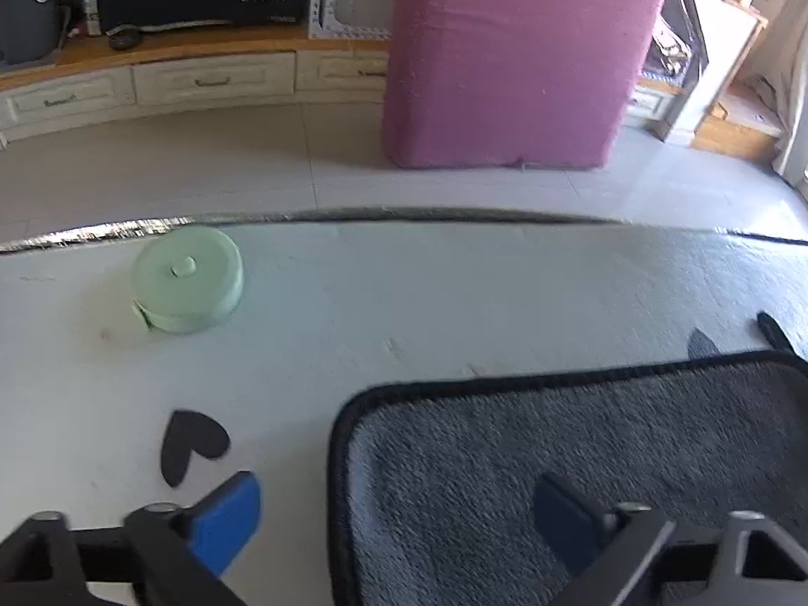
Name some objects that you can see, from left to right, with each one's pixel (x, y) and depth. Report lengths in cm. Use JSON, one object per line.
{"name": "green tape measure", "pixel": [186, 279], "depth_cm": 21.0}
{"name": "white drawer cabinet", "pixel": [209, 79], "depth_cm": 131.1}
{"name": "white drawer cabinet", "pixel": [333, 70], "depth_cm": 139.0}
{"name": "white drawer cabinet", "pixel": [644, 102], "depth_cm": 170.0}

